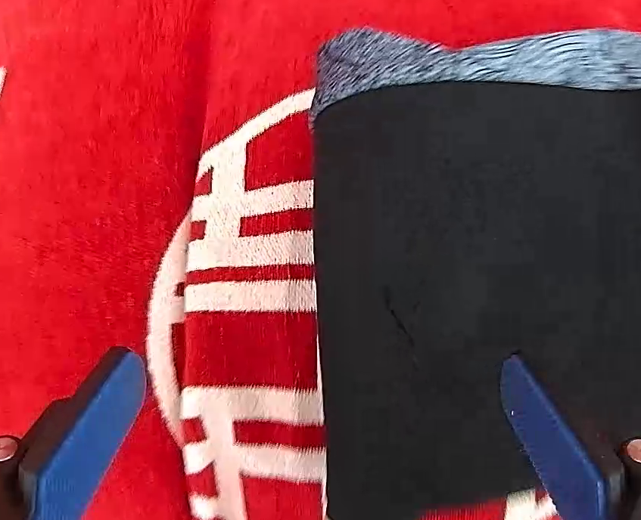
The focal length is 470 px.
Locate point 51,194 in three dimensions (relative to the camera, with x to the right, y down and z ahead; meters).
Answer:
(-0.163, -0.037, 0.248)

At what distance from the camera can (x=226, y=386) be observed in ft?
0.758

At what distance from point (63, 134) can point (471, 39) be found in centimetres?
26.2

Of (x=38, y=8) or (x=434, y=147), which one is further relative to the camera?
(x=38, y=8)

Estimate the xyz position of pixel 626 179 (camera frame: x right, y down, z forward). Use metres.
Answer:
(0.127, -0.031, 0.162)

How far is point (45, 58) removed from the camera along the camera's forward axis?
10.46 inches

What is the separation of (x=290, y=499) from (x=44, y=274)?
0.186 meters

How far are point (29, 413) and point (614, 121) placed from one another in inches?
13.24

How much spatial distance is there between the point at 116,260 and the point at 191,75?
13.3 centimetres

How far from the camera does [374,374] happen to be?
0.158 m

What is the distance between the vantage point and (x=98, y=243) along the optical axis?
0.812 ft

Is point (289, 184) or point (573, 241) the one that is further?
point (289, 184)

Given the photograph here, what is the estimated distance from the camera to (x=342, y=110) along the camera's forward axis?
0.558 ft

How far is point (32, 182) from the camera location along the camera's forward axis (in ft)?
0.812

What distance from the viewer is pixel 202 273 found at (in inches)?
9.70

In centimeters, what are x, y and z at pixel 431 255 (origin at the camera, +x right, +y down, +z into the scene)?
(3.8, -0.1, 15.9)

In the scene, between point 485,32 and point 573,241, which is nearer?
point 573,241

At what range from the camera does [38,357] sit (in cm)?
23.0

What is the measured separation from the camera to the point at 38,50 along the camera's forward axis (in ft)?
0.876

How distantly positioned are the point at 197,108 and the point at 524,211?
0.214 metres

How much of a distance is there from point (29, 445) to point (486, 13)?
313mm
